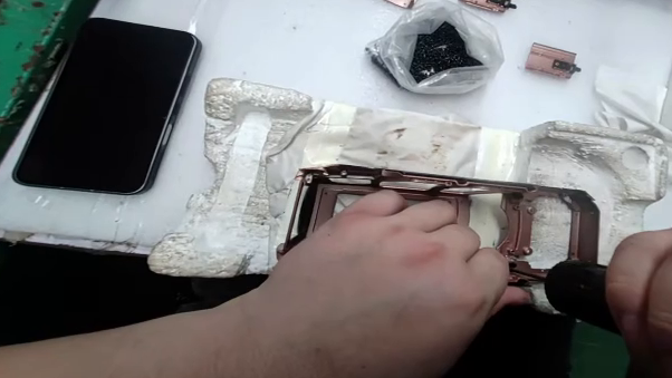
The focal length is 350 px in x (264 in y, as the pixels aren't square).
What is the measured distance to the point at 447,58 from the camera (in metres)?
0.268

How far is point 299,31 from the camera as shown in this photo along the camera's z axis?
28.3 centimetres

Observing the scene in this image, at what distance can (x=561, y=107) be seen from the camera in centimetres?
27.0

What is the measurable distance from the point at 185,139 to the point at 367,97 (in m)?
0.140

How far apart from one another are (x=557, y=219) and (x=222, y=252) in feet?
0.743

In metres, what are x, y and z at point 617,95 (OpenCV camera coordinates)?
(0.258, -0.112, 0.264)

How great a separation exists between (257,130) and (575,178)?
9.32 inches

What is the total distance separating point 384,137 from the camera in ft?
0.860

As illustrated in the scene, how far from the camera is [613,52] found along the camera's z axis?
0.267 m

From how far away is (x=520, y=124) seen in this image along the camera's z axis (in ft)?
0.891

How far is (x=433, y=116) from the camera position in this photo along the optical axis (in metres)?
0.269

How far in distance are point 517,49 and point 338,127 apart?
0.630 feet

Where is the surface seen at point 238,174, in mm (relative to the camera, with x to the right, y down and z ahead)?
(-65, -15, 270)

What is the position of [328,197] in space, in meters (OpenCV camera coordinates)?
(-0.004, 0.007, 0.262)

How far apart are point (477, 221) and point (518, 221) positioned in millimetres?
33

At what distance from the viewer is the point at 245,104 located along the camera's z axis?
247 millimetres

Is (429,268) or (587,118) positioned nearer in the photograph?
(429,268)

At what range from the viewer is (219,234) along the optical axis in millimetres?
269

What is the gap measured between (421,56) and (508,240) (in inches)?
8.02
